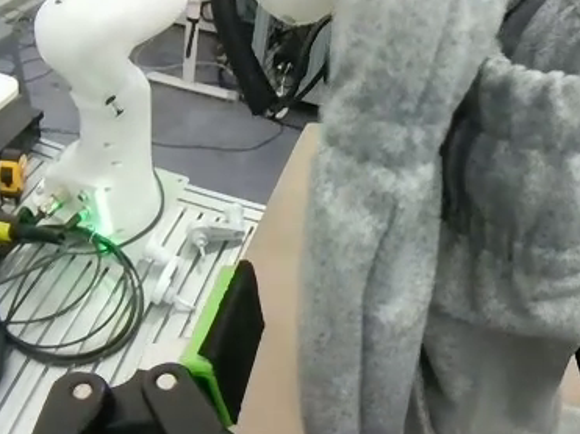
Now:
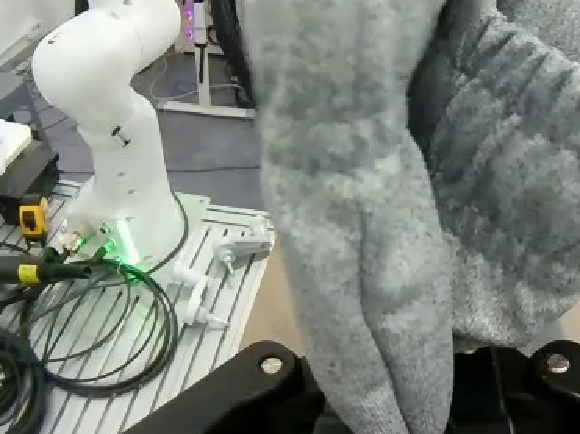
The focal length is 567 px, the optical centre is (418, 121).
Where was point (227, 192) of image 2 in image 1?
[203, 174]
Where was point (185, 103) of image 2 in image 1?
[168, 76]
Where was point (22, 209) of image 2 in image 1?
[1, 164]
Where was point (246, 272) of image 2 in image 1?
[217, 258]
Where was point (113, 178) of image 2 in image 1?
[98, 147]
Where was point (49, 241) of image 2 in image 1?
[23, 200]
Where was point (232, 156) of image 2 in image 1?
[206, 136]
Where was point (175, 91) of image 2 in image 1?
[161, 62]
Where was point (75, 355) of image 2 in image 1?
[38, 319]
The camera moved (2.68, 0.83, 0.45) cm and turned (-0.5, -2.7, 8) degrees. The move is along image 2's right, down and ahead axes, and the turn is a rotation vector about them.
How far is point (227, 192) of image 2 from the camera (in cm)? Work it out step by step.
Same point in image 1: (203, 174)
Lens distortion: too large to triangulate
Depth ~ 207.0 cm
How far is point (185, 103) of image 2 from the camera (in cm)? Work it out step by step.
Same point in image 1: (168, 76)
Lens distortion: too large to triangulate
Depth ~ 254.7 cm
